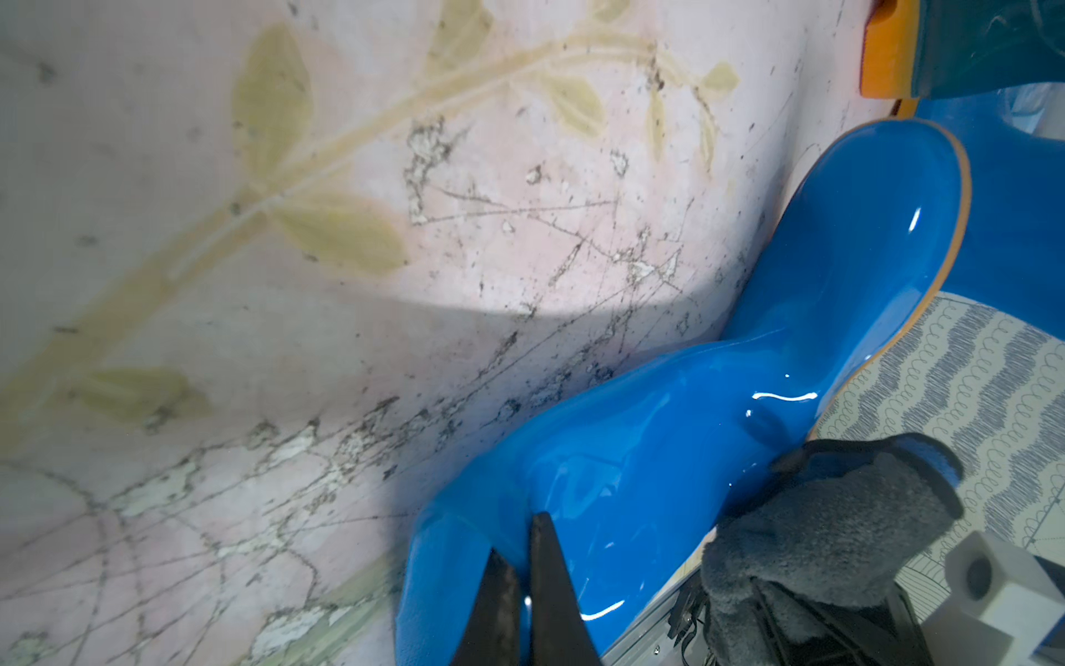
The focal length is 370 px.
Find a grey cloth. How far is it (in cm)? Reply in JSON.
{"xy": [830, 539], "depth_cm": 18.7}
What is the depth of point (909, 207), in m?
0.166
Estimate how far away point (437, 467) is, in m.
0.129
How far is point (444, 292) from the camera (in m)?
0.108
